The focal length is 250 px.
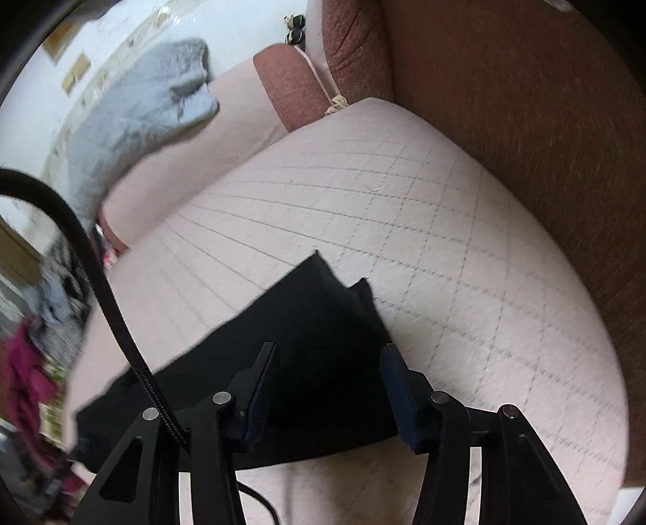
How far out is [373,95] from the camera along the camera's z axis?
409mm

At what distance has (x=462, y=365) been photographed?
0.139 meters

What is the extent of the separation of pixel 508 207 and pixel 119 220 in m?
0.883

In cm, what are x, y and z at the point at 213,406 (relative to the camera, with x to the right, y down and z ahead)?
(-3.6, 4.0, 6.9)

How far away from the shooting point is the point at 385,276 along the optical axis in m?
0.199

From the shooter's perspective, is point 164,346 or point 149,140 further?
point 149,140

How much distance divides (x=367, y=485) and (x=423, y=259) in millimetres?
173

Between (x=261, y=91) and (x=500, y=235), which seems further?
(x=261, y=91)

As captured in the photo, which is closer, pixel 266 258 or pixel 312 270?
pixel 312 270

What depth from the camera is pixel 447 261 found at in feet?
0.596

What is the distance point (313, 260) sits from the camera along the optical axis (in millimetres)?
234

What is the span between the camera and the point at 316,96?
0.418 metres

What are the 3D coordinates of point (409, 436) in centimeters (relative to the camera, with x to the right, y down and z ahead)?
(2.8, 4.9, 6.7)

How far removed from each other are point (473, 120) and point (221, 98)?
0.485 m

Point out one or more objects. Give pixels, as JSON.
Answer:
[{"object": "black cable", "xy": [101, 282]}, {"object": "pants", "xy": [306, 335]}]

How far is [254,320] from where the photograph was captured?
21.2 centimetres

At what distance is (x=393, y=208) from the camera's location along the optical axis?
0.765 ft

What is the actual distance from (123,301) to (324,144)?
0.525 m
